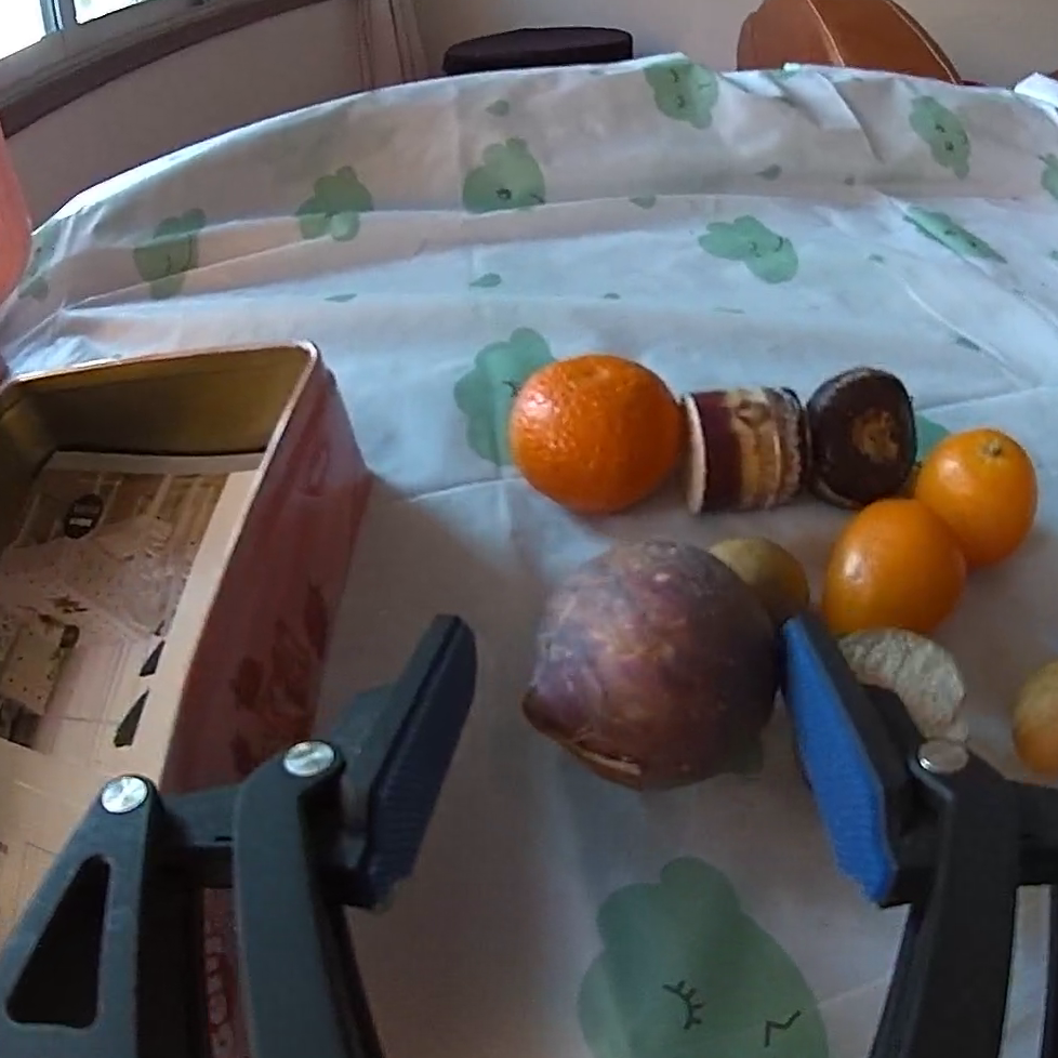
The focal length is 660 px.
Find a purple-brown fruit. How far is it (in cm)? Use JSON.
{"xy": [651, 680], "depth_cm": 10.5}
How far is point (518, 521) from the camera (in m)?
0.180
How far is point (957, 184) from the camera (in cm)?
36.4
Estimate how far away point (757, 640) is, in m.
0.114
